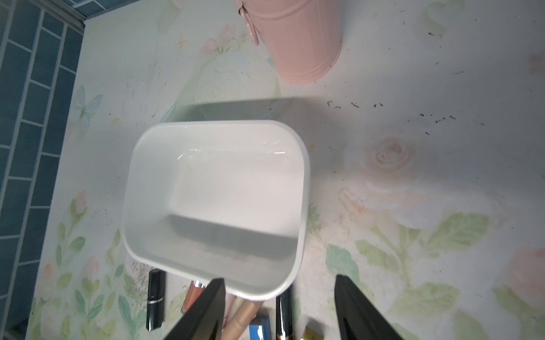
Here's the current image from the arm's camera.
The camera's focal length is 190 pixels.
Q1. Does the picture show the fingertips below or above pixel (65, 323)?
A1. above

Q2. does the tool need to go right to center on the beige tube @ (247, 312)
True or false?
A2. false

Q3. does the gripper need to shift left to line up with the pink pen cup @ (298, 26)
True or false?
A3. false

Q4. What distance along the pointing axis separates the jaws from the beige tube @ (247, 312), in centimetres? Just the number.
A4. 7.8

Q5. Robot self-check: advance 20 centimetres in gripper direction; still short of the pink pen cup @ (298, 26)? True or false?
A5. false

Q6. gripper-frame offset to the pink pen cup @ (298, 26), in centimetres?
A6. right by 2.0, then up by 12.5, then forward by 15.7

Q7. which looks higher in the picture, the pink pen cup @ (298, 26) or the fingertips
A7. the pink pen cup @ (298, 26)

